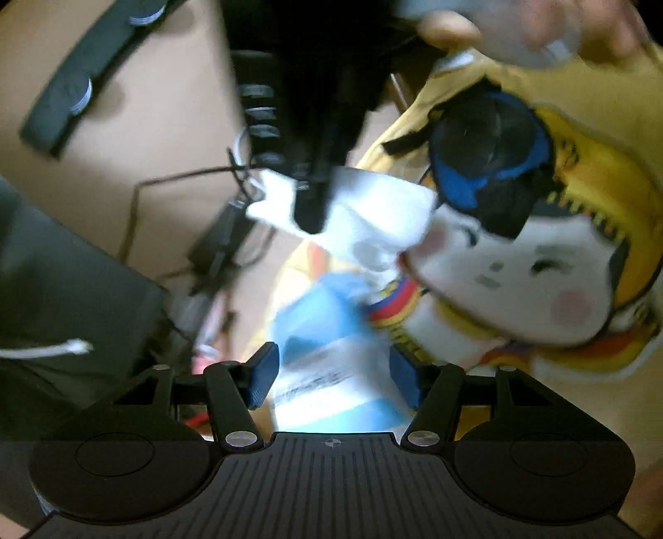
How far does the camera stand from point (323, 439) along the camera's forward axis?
0.060m

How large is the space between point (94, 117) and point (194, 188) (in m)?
0.190

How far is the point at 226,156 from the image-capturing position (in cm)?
40.4

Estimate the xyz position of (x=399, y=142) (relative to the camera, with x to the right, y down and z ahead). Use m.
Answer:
(0.059, -0.115, 0.252)

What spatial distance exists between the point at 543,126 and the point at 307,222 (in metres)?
0.174

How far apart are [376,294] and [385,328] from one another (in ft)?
0.086

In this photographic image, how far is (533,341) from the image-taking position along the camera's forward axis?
0.124m

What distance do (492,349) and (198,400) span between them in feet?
0.436

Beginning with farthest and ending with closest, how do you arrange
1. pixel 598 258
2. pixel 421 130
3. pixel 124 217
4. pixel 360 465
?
1. pixel 124 217
2. pixel 421 130
3. pixel 598 258
4. pixel 360 465

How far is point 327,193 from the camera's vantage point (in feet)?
0.505

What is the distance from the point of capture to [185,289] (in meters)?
0.398

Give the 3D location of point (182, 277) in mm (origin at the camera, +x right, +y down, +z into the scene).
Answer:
(-220, 5, 422)

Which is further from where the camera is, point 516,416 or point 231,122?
point 231,122

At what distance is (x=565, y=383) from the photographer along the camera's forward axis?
0.341 feet

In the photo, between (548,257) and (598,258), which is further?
(548,257)

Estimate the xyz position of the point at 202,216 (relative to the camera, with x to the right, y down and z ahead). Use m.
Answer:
(-0.189, -0.083, 0.420)

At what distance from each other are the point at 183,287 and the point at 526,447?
0.432 m

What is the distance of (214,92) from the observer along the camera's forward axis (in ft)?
1.178

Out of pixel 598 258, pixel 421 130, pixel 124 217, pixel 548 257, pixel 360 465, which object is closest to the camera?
pixel 360 465

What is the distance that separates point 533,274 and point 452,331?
0.054m

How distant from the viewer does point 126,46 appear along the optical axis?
26.7 cm

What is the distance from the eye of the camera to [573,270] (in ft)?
0.398

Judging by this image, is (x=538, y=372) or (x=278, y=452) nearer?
(x=278, y=452)
